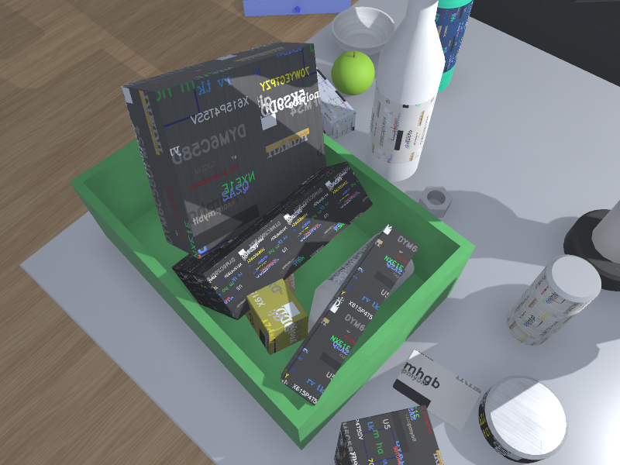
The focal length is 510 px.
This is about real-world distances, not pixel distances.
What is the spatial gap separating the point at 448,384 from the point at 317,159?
300 mm

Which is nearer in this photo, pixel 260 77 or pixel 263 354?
pixel 260 77

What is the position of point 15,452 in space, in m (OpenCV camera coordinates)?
(-0.815, 0.607, 1.418)

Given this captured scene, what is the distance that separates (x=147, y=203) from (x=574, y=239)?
55.8cm

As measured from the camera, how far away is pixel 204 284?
1.689ft

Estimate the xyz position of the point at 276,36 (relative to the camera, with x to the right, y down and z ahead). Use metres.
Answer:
(-0.152, -0.886, 2.315)

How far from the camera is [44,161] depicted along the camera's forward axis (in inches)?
76.87

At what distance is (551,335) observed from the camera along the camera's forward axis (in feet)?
1.896

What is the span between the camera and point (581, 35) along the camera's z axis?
0.855 metres

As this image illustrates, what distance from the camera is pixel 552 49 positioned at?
0.905 metres

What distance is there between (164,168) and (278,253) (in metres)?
0.139

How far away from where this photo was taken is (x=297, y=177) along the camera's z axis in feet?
1.944

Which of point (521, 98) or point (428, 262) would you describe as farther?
point (521, 98)

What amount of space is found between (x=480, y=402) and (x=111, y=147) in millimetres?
1786

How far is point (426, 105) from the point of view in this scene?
61.6 cm

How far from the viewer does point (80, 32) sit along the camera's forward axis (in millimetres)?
2341

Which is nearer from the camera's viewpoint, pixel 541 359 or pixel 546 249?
pixel 541 359

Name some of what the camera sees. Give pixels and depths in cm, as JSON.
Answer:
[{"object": "box", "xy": [228, 139], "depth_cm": 50.5}, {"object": "bowl", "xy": [363, 29], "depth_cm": 89.8}, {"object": "can", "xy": [553, 299], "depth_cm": 51.1}, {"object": "nut", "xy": [437, 195], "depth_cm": 71.0}]
